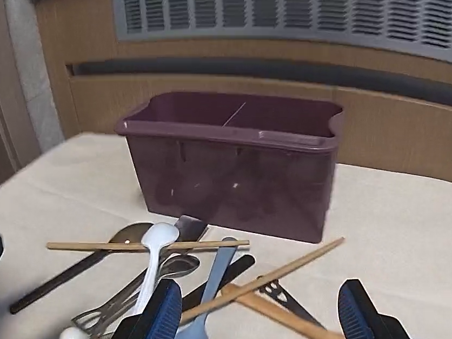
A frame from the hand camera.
> Where in the image can you see a black-handled utensil?
x=65, y=277
> Where in the image can you see a purple divided bin?
x=234, y=167
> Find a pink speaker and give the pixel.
not found
